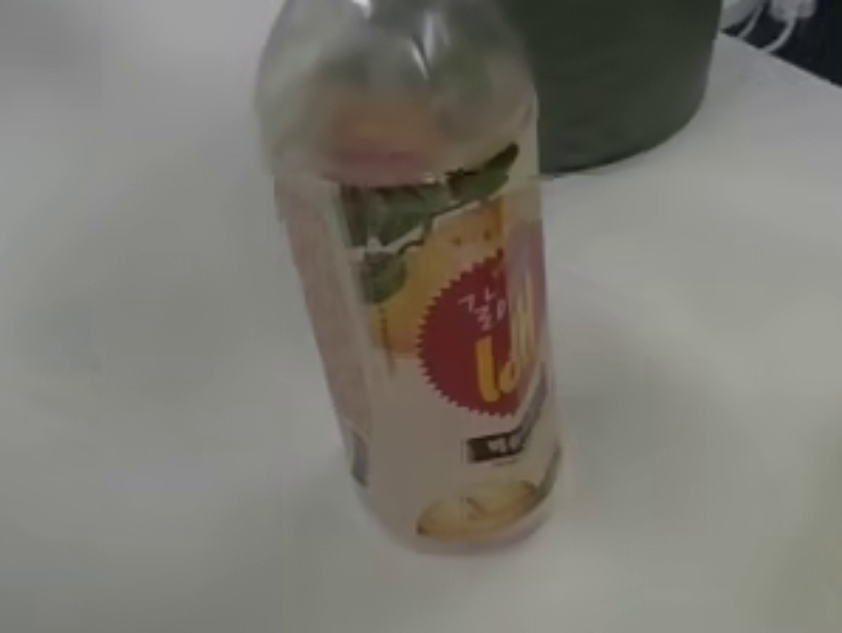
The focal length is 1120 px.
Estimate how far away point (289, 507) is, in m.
0.370
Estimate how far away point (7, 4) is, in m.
0.685
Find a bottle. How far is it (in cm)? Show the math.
Pixel: (411, 275)
Edge pixels: (276, 191), (539, 153)
Size in the image = sqrt((539 - 276)^2 + (191 - 153)^2) = 266 px
Real size: about 6.3 cm
Depth = focal length * real size / size in the image = 1120 * 6.3 / 266 = 26.5 cm
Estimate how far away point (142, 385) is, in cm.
42.2
